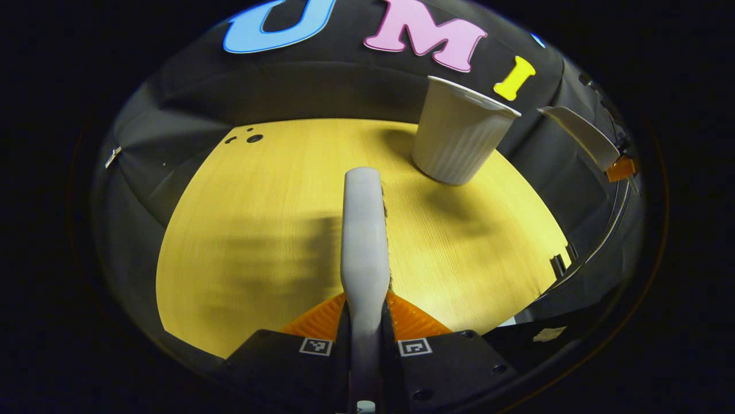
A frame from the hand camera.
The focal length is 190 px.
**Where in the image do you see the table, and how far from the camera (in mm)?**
(x=258, y=230), 269 mm

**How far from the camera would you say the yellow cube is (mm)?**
not in this picture

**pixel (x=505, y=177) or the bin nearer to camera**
bin

